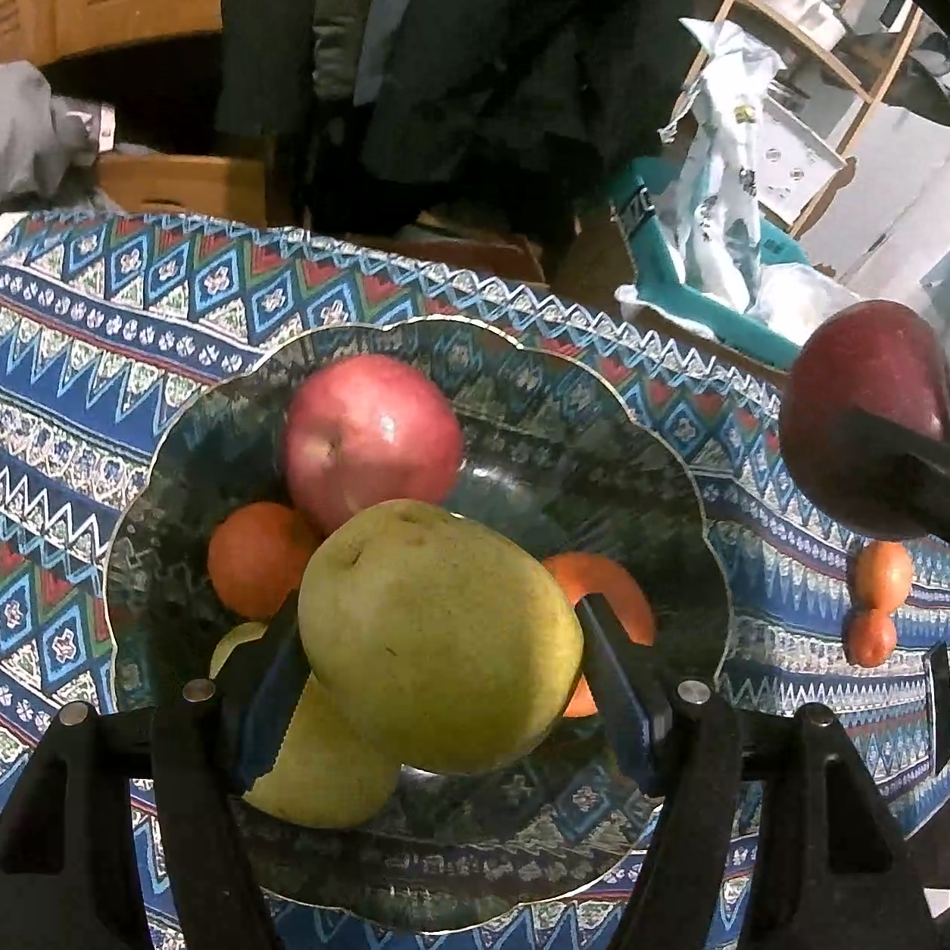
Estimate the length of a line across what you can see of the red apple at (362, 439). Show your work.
Real span ≈ 6.3 cm
Endpoints: (284, 461), (453, 414)
Span in the image = √((453 − 284)² + (461 − 414)²) = 175 px
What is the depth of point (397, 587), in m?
0.082
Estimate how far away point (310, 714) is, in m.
0.122
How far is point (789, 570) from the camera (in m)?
0.242
